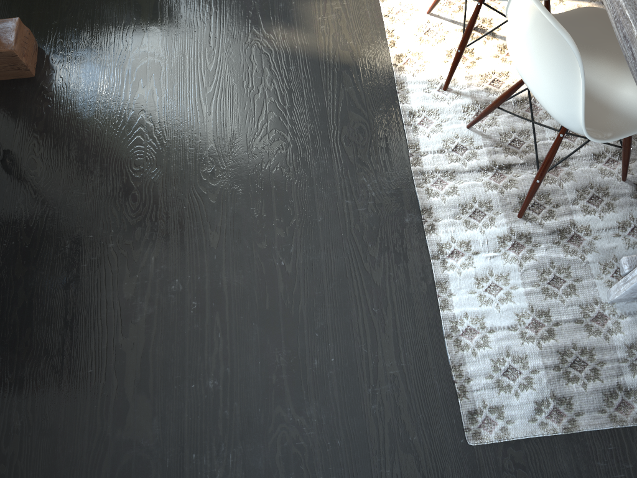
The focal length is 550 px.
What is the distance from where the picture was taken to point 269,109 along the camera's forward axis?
2099 mm

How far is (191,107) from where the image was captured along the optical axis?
83.7 inches

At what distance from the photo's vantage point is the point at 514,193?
188 cm

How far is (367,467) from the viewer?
1.57 m

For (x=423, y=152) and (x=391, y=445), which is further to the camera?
(x=423, y=152)

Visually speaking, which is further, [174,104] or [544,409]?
[174,104]

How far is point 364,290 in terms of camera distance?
178 cm

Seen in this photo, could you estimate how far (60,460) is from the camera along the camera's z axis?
163 cm

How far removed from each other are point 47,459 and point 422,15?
2071 millimetres

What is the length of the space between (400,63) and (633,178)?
93cm

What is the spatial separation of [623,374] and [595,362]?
8cm

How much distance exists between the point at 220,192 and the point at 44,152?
28.2 inches

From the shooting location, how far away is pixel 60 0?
94.7 inches

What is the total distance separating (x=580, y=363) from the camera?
1637 millimetres

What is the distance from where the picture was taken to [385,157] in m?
1.98

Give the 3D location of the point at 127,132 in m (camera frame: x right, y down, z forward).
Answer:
(-0.73, -0.41, 2.10)

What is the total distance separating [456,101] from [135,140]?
3.97ft

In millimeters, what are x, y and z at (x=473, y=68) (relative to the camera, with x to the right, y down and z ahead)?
(590, -652, 2107)

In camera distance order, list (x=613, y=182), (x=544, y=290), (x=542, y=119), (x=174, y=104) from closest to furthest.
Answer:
(x=544, y=290)
(x=613, y=182)
(x=542, y=119)
(x=174, y=104)

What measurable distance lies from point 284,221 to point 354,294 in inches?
14.0

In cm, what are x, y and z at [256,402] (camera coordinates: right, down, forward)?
(-19, 49, 166)

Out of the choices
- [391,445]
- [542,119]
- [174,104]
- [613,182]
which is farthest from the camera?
[174,104]

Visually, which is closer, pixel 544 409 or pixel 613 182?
pixel 544 409
